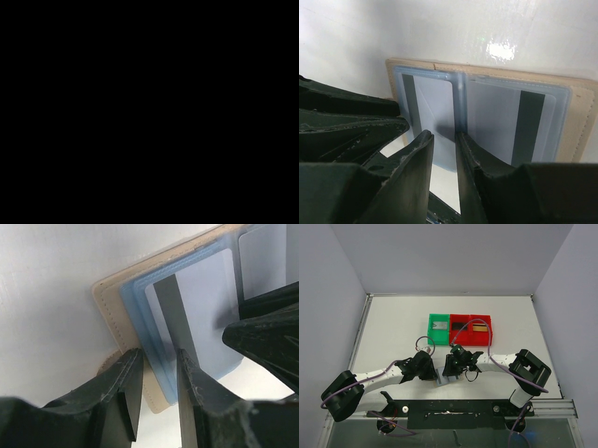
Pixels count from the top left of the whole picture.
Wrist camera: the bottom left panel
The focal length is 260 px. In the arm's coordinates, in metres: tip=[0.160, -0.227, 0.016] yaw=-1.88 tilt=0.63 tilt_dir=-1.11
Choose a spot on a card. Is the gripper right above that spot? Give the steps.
Card: pixel (201, 304)
Where the gripper would land: (156, 347)
Offset right in the image ≈ 0.030 m
Offset up in the image ≈ 0.022 m
Image right, in the arm's axes = (cos(yaw), sin(yaw)) = (cos(-1.88), sin(-1.88)) = (-0.304, -0.953)
Image up, in the arm's axes = (-sin(yaw), cos(yaw)) = (0.953, -0.304)
Move = offset right × image right + offset up × image up = 0.030 × (-0.304, -0.953) + 0.022 × (0.953, -0.304) = (0.012, -0.035) m
New position = tip + move = (0.160, -0.227) + (0.012, -0.035) = (0.172, -0.262) m
Length of the move = √(0.012² + (-0.035)²) = 0.037 m
Lined up (within 0.02 m)? 0.037 ≥ 0.02, so no
